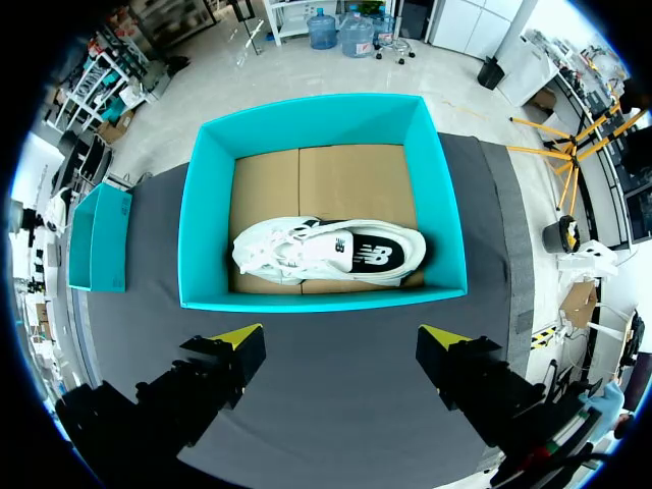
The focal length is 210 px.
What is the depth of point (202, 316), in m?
0.36
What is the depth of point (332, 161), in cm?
38.3
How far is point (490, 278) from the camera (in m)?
0.35
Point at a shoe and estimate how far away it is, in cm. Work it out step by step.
Position in the image: (281, 250)
Endpoints: (328, 279), (329, 222)
Apparent size = √((329 − 328)² + (279 − 222)²) = 57 px
Real size ≈ 7.3 cm
Depth = focal length × real size ÷ apparent size = 210 × 7.3 ÷ 57 = 26.9 cm
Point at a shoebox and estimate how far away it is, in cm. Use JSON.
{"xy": [361, 155], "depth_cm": 38.3}
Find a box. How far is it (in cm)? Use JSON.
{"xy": [300, 124], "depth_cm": 31.3}
